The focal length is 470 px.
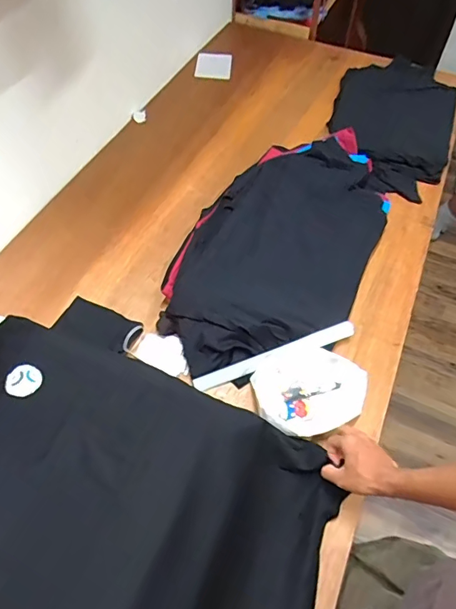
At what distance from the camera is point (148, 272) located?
1031 millimetres

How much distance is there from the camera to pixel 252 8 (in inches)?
64.01

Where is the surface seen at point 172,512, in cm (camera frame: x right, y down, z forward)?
(-8.2, 30.6, 68.8)

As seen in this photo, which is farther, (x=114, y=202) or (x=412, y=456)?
(x=412, y=456)

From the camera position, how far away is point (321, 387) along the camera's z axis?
88.7cm

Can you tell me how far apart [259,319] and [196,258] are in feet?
0.667

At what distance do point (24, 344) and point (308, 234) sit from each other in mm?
637

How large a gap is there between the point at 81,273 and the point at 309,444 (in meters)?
0.615

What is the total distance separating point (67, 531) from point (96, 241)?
64.1cm

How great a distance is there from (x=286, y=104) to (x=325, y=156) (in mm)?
305

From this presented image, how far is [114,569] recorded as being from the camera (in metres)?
0.645

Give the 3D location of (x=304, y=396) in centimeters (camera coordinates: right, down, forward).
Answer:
(14.2, 17.1, 86.7)

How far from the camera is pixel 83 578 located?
0.632 meters

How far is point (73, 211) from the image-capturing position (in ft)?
3.661

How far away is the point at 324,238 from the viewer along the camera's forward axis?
107.5 centimetres

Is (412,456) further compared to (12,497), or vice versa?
(412,456)

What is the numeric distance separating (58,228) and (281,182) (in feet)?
1.779

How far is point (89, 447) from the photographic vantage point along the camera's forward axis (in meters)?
0.708

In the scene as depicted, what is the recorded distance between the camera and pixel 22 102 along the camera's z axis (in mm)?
1143

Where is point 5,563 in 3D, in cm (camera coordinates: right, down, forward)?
(-29.8, 34.6, 62.4)

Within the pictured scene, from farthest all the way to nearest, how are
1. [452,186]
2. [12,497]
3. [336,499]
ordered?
[452,186] > [336,499] > [12,497]

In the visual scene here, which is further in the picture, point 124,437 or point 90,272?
point 90,272

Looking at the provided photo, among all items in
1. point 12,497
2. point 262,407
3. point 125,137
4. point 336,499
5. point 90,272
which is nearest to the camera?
point 12,497
